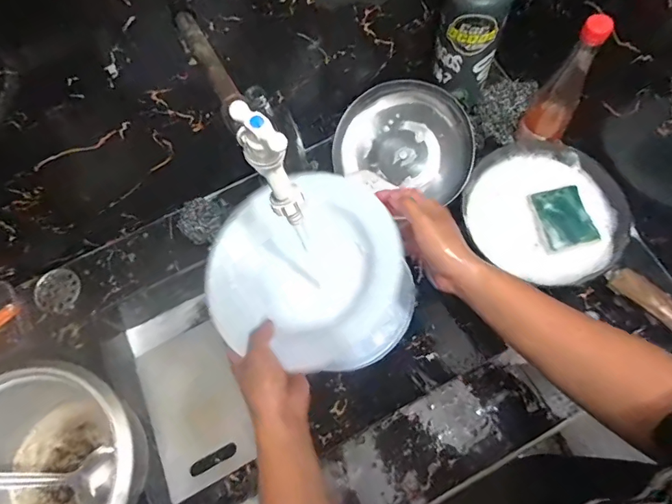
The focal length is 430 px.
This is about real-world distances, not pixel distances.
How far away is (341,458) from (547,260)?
402 millimetres

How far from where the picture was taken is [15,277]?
684 mm

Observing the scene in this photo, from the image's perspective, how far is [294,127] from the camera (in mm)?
609

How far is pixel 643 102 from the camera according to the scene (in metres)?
0.546

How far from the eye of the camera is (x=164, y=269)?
2.322 ft

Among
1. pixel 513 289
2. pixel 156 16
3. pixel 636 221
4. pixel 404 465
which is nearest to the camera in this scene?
pixel 513 289

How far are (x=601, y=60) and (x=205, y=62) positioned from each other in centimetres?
49.4

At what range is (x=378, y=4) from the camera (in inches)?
22.46

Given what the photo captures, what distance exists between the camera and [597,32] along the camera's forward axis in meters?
0.507

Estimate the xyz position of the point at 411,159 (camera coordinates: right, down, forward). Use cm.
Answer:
(12.4, -15.1, 70.6)

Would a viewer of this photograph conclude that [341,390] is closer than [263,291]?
No

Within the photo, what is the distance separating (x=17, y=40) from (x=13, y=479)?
519 millimetres

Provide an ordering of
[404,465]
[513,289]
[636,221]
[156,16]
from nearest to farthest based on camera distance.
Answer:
[513,289], [156,16], [404,465], [636,221]

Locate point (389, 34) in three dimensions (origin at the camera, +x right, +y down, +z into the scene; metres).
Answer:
(0.079, -0.322, 0.638)

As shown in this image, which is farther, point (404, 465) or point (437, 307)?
point (437, 307)

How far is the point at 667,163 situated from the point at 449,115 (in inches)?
11.76

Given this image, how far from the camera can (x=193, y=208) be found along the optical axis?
0.692 metres

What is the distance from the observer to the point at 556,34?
0.656 m

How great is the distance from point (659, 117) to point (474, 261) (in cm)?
32.6

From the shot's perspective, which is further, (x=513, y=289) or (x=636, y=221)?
(x=636, y=221)

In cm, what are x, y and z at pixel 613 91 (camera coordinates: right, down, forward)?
(37.2, -21.5, 57.2)

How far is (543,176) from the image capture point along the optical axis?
0.663m

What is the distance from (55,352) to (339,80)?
603 mm
